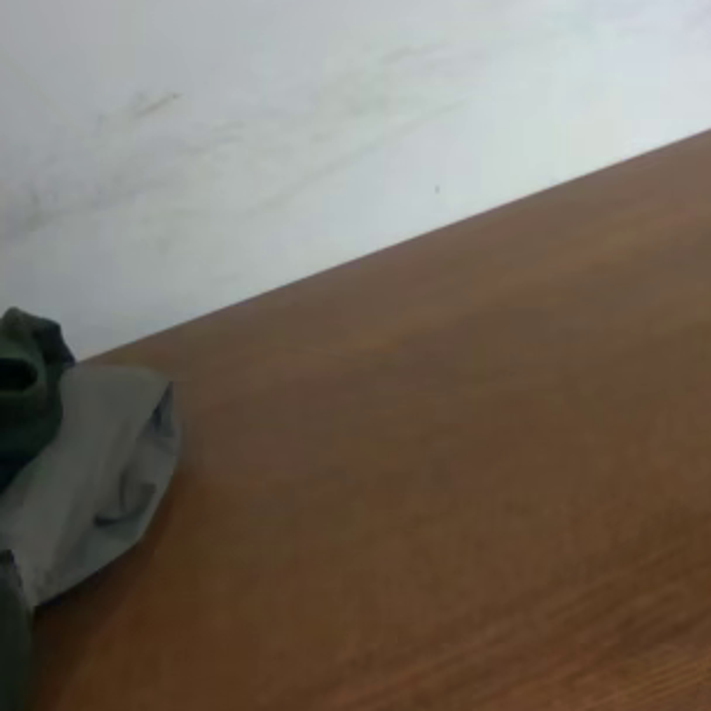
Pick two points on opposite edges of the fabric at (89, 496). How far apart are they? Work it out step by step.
Physical span: about 6.7 cm
Endpoints: (35, 459), (140, 532)
Apparent span = sqrt((140 - 35)^2 + (532 - 459)^2) = 128 px
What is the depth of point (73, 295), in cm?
60.0
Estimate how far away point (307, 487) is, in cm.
39.9
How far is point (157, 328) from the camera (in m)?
0.627
